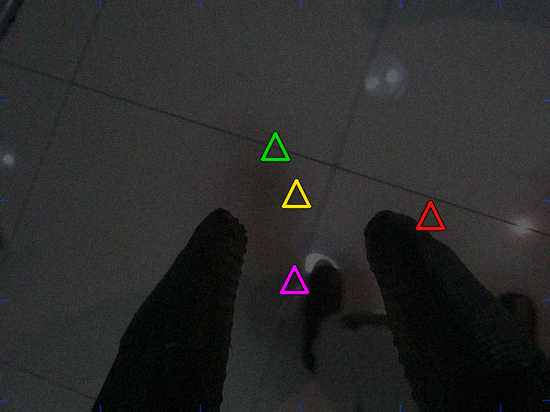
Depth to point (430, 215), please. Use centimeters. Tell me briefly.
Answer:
The range from the camera to point (430, 215) is 65.1 centimeters.
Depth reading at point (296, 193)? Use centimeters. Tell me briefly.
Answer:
The image puts point (296, 193) at a depth of 67.4 centimeters.
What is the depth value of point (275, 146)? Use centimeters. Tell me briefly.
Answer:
The z-distance from the camera to point (275, 146) is 68.8 centimeters.
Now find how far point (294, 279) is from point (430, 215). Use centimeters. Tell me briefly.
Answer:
The estimated distance from point (294, 279) to point (430, 215) is 28.7 centimeters.
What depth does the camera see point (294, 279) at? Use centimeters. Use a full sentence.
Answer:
The distance from the camera to point (294, 279) comes out to 65.5 centimeters.
